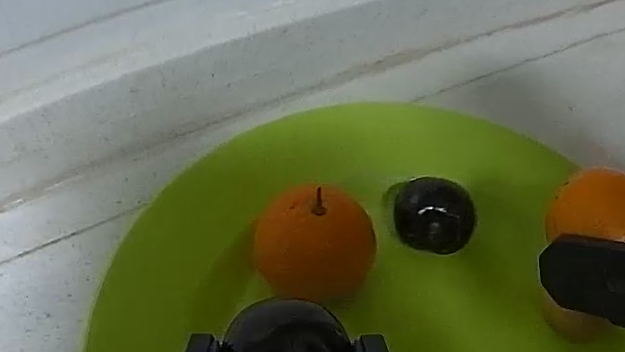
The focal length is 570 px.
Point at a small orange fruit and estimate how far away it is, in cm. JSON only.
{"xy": [315, 235], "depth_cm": 17.5}
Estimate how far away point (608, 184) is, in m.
0.126
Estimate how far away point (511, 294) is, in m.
0.196
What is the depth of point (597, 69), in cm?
29.5
